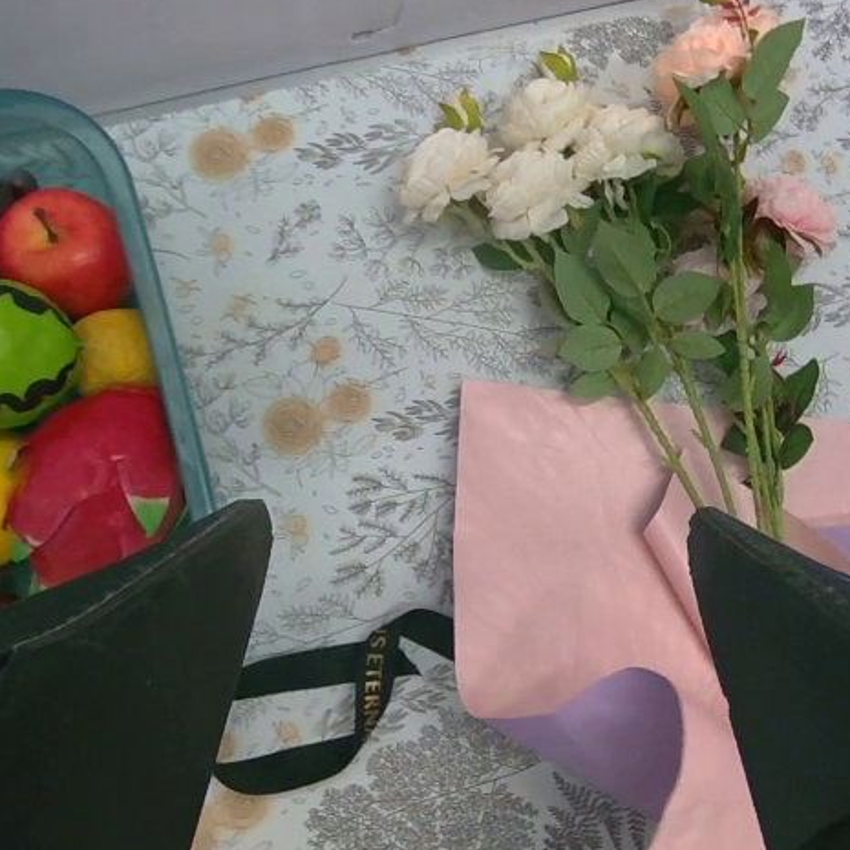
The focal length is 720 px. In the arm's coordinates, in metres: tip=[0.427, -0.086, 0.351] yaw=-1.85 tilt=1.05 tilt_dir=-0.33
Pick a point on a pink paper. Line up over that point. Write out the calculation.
Pink paper: pixel (567, 600)
Where the gripper would land: (443, 546)
Error right in the image ≈ 0.082 m
Error up in the image ≈ -0.035 m
Image right, in the arm's axes = (cos(yaw), sin(yaw)) = (cos(-1.85), sin(-1.85)) = (-0.276, -0.961)
Image up, in the arm's axes = (-sin(yaw), cos(yaw)) = (0.961, -0.276)
Move = error right × image right + error up × image up = 0.082 × (-0.276, -0.961) + (-0.035) × (0.961, -0.276) = (-0.056, -0.069) m
Goal = tip + move = (0.427, -0.086) + (-0.056, -0.069) = (0.371, -0.155) m
Length of the move = √((-0.056)² + (-0.069)²) = 0.089 m
Lined up to begin with (within 0.02 m)? 0.089 ≥ 0.02, so no
